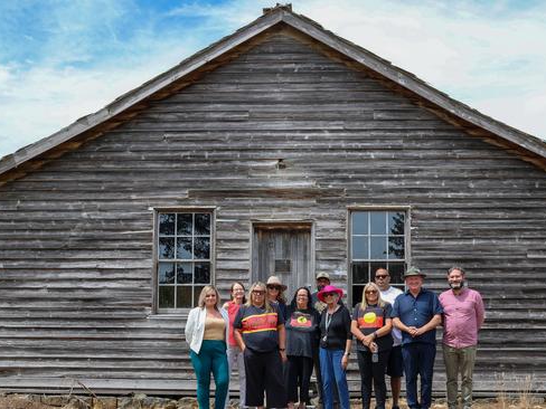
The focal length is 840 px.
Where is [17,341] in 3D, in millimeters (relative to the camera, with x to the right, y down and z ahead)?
(-4133, 2216, 13563)

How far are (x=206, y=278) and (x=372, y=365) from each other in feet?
12.7

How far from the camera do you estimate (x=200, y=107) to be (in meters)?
13.6

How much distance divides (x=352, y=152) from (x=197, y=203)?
2608mm

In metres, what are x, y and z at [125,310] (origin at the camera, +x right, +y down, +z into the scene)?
(-2.34, 1.68, 13.35)

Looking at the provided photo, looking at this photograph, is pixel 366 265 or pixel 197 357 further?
pixel 366 265

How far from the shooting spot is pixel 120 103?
13.3 m

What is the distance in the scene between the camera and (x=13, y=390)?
532 inches

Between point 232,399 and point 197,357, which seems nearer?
point 197,357

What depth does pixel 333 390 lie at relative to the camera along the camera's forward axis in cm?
1040

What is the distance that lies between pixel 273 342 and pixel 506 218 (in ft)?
16.2

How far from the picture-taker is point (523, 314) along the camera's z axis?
12.9 metres

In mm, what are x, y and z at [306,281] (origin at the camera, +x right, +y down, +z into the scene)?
(521, 1208, 13183)

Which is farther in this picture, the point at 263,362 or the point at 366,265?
the point at 366,265

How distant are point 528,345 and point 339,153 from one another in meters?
4.19

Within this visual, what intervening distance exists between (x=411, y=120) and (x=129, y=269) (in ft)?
16.7

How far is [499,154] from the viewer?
13170mm

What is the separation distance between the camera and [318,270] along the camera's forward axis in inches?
513

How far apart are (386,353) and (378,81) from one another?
4.99 meters

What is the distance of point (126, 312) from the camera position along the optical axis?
13.3m

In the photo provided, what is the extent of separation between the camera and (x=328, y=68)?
13.6 meters
